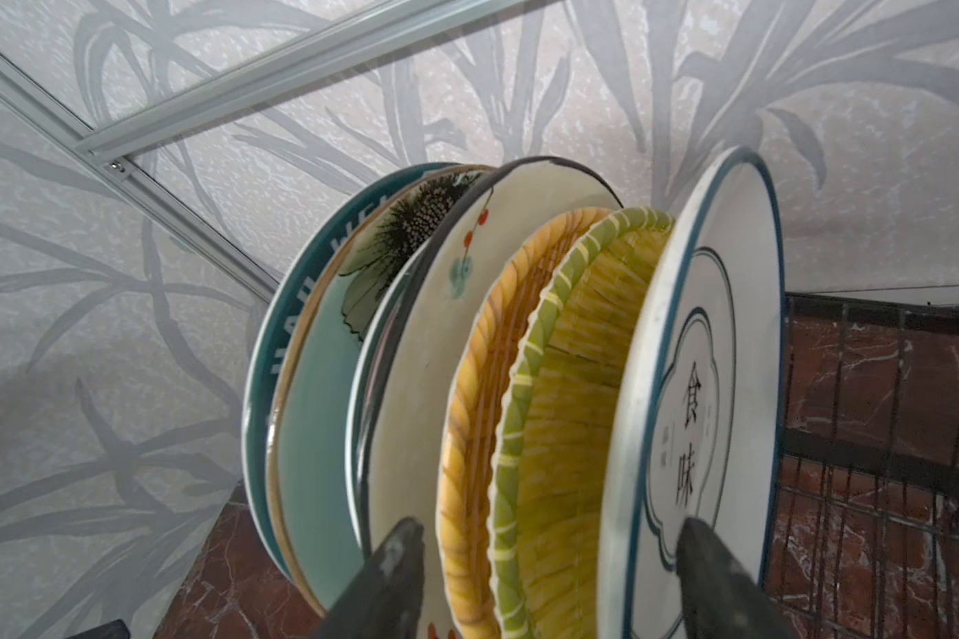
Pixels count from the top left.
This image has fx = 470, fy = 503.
Is the white dark-rimmed plate at 696,432 rightward of where the gripper currently is? Format: JSON
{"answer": true}

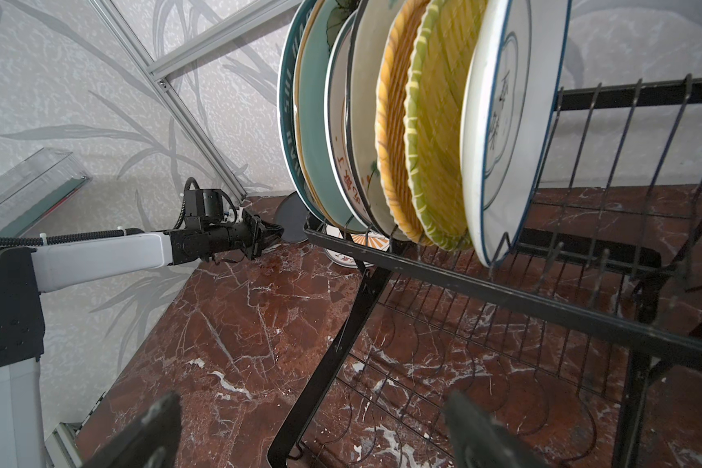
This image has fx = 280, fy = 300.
Is the white dark-rimmed plate at 520,49 rightward of where the gripper currently is? Format: JSON
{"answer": true}

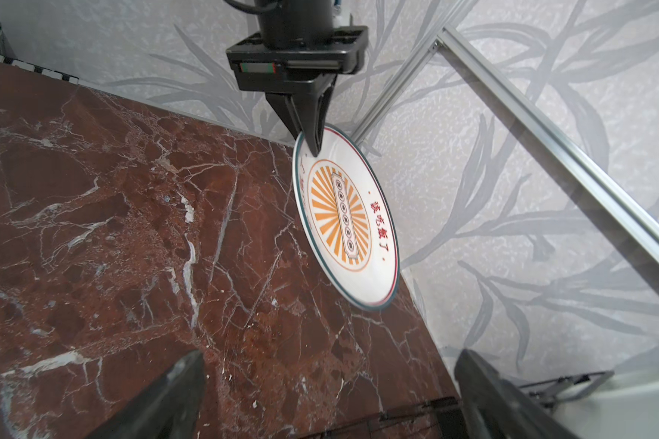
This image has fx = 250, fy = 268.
Is the orange-sunburst white plate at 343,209 rightward of where the gripper currently is? Format: JSON
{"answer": true}

